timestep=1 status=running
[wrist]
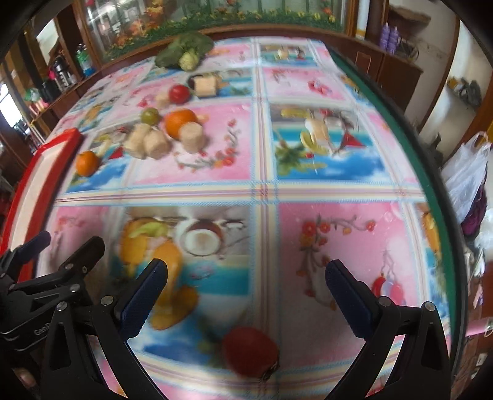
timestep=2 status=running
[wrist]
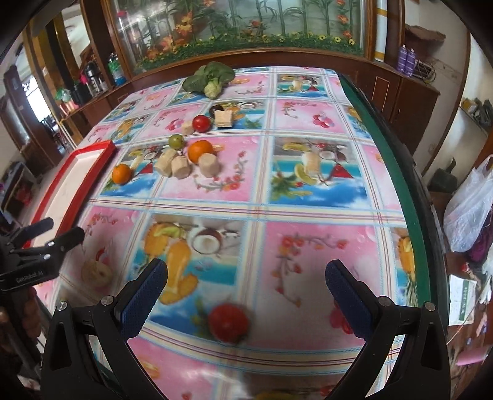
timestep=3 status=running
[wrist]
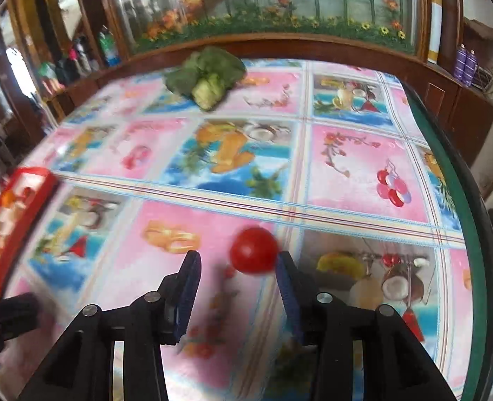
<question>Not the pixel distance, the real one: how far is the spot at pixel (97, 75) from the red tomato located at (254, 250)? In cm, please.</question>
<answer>159.7cm</answer>
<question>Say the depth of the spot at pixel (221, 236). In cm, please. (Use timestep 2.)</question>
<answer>19.3cm</answer>
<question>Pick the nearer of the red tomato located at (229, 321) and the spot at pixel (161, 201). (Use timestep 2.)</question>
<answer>The red tomato located at (229, 321)</answer>
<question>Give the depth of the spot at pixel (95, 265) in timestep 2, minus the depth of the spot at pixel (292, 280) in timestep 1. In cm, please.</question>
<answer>3.9cm</answer>
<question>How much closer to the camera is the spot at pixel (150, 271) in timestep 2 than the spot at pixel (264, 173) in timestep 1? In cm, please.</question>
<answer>7.7cm</answer>
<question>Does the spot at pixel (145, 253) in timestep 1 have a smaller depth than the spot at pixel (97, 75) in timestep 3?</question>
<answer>Yes</answer>
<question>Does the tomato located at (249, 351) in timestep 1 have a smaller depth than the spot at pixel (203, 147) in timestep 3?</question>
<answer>Yes</answer>
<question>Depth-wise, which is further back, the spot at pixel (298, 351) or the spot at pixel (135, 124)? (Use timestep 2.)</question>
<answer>The spot at pixel (135, 124)</answer>
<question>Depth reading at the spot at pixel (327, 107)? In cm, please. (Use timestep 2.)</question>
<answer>32.5cm</answer>
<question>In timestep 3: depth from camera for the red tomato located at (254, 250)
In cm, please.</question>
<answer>13.1cm</answer>
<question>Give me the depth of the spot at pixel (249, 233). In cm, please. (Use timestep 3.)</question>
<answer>14.0cm</answer>
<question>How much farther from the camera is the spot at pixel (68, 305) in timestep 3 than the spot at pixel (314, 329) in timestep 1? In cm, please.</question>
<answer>2.5cm</answer>
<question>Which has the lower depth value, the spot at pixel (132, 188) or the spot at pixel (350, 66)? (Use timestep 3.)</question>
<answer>The spot at pixel (132, 188)</answer>
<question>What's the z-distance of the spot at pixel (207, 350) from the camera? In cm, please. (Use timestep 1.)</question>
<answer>9.7cm</answer>
